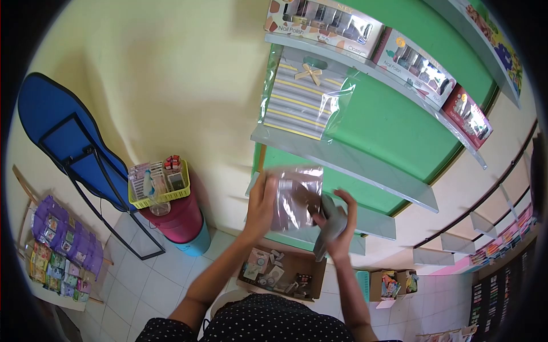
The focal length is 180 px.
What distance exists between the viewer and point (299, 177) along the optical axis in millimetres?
275

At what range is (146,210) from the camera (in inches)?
23.39

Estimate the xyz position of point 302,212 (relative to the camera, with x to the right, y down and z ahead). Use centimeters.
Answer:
(4.7, 6.1, 30.0)

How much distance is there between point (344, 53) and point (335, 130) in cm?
20.2

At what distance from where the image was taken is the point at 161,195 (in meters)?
0.580

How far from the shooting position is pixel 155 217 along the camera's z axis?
61.4cm

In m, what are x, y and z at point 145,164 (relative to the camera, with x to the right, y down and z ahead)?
(-0.551, -0.052, 0.598)

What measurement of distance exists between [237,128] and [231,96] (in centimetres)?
10.7

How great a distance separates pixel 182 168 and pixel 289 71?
1.789 feet

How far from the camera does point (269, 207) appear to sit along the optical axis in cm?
26.8

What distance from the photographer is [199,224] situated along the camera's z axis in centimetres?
91.7

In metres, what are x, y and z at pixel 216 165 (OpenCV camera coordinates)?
(-0.248, -0.047, 0.709)

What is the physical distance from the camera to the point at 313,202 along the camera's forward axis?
0.972 ft

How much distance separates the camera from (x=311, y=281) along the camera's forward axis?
3.688 ft

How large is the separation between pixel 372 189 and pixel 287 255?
0.905m

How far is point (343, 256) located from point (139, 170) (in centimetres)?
78.3

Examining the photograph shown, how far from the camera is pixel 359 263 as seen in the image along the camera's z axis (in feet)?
3.791
